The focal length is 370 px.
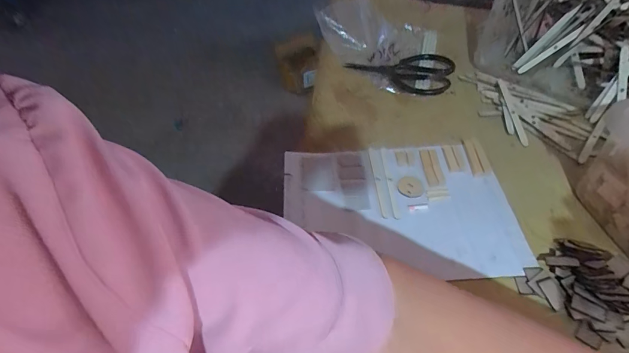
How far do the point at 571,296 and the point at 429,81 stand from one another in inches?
15.65

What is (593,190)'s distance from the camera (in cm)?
43.3

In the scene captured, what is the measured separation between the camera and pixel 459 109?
23.27 inches

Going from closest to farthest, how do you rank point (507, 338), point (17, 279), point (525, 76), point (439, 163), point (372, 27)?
point (17, 279), point (507, 338), point (439, 163), point (525, 76), point (372, 27)

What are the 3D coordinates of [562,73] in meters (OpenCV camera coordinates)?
(0.419, -0.175, 0.623)

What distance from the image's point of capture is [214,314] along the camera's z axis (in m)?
0.199

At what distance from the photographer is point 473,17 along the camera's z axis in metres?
0.830

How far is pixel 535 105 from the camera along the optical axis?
584mm

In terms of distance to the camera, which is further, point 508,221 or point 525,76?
point 525,76

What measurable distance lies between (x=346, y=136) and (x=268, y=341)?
0.397 m

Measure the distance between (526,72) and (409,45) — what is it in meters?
0.225

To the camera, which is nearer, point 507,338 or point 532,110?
point 507,338

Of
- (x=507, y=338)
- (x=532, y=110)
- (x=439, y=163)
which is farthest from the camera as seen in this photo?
(x=532, y=110)

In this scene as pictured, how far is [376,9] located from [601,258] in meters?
0.731

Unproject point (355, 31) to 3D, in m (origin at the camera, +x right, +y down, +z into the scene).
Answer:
(0.107, -0.378, 0.958)

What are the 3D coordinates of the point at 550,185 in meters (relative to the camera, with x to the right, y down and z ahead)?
(0.308, 0.012, 0.481)

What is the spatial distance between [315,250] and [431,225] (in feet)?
0.809

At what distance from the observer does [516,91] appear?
609 mm

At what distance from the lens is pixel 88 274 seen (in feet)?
0.524

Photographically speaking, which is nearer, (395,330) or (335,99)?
(395,330)

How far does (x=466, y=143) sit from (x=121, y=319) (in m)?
0.482

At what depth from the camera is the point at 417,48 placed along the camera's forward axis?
0.747 meters

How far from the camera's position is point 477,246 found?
423 mm
